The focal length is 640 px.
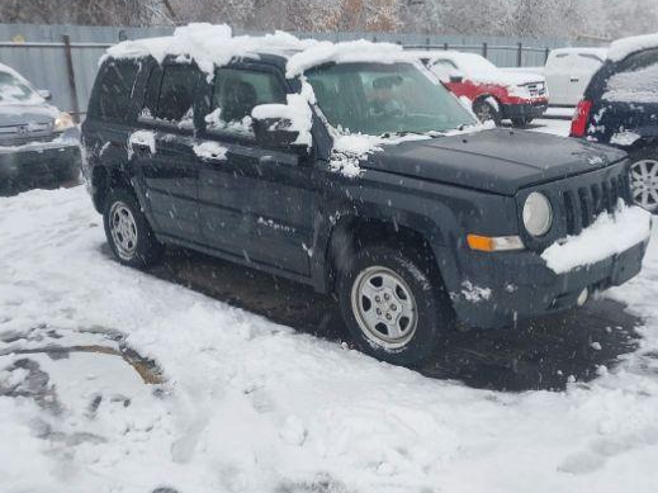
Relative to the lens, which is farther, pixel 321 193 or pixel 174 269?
pixel 174 269

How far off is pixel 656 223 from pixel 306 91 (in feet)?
15.0

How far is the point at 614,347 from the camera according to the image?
4270mm

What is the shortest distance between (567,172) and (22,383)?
3.55 metres

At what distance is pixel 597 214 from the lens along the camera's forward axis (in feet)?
13.3

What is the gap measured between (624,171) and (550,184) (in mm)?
1034

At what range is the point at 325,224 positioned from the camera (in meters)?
4.23

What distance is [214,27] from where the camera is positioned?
215 inches

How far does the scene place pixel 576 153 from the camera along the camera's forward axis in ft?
13.5

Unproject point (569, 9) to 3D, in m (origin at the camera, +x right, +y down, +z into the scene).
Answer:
(13.75, -13.53, 36.58)

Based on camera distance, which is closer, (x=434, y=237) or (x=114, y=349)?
(x=434, y=237)

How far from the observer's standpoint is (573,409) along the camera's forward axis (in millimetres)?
3499

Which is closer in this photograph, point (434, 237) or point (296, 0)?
point (434, 237)

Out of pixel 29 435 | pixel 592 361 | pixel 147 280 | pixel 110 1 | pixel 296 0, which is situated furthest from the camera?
pixel 296 0

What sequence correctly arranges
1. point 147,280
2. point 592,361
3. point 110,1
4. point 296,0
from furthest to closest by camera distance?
point 296,0
point 110,1
point 147,280
point 592,361

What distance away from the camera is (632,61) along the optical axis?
7.22m

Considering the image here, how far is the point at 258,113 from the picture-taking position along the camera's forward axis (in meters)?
4.05

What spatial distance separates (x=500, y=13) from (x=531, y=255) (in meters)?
34.0

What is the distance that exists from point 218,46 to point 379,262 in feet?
7.16

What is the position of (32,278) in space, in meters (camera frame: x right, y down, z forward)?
(-2.67, 0.29, 5.81)

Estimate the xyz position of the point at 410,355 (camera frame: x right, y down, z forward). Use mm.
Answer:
(506, 680, 3998)

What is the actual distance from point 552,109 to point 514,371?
15.8 metres

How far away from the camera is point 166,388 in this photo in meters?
3.86
